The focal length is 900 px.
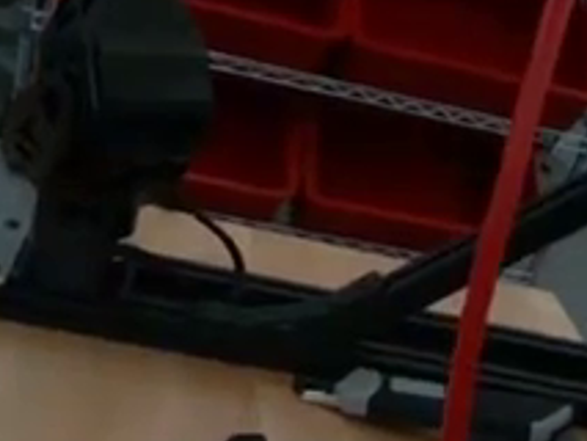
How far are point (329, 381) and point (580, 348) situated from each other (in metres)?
0.197

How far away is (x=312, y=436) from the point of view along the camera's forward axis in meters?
0.455

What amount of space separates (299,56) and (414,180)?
401mm

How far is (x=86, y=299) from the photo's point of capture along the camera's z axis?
1.573 ft

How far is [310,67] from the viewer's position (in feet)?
5.968

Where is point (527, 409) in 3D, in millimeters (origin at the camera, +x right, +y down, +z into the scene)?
(128, 104, 482)

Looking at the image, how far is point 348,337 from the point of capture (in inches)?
19.41

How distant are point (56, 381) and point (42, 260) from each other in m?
0.069

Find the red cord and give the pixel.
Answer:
(486, 265)

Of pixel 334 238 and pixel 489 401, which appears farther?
pixel 334 238

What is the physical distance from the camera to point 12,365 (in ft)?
1.451

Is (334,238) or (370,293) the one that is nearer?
(370,293)

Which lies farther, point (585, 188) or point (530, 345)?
point (530, 345)

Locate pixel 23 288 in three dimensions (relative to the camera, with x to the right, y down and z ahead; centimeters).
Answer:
(-14.4, 3.6, 47.2)

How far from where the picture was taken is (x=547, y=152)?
203.3cm

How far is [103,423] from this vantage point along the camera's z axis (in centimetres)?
42.0

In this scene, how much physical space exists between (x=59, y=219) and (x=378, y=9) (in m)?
1.559

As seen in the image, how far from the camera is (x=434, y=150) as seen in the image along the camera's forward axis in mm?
2008
